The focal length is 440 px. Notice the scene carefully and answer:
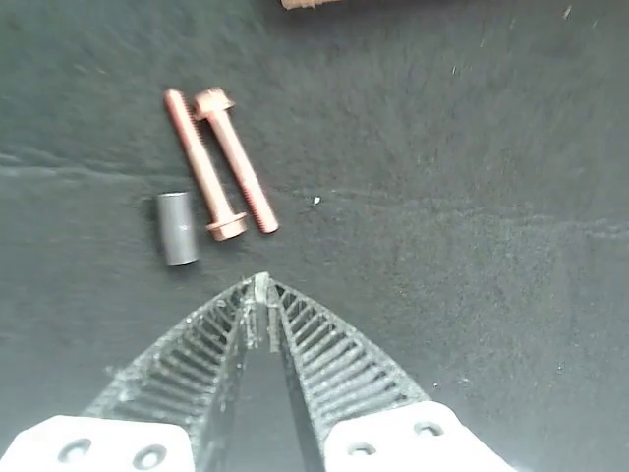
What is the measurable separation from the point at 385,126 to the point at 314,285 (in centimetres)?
9.6

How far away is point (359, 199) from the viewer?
24.4 centimetres

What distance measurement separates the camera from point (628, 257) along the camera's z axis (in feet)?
0.98

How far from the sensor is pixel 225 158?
0.730 ft

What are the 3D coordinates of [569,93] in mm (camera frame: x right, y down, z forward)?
(157, -87, 274)

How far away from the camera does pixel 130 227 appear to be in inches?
8.43

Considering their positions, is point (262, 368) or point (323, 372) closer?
point (323, 372)

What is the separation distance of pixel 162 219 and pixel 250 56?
3.61 inches

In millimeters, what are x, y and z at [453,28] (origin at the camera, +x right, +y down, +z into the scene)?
(78, -116, 249)

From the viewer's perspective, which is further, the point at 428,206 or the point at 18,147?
the point at 428,206

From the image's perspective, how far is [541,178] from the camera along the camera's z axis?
0.27 meters

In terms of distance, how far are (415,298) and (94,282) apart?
17.1cm

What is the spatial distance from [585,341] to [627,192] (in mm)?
103

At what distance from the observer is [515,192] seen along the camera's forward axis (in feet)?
0.89

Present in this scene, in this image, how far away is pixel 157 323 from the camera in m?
0.22

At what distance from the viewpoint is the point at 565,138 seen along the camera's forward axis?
277 mm

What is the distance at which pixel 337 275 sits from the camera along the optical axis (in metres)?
0.24

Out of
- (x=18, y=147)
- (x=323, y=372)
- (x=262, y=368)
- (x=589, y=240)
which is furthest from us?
(x=589, y=240)

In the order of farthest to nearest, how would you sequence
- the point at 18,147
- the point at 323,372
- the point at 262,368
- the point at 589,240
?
the point at 589,240, the point at 262,368, the point at 18,147, the point at 323,372

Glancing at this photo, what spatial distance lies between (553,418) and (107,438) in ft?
1.02

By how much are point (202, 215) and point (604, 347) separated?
0.917 ft

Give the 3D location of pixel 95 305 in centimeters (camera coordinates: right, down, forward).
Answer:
(-10.5, 3.3, 21.4)

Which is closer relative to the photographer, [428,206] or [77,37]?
[77,37]
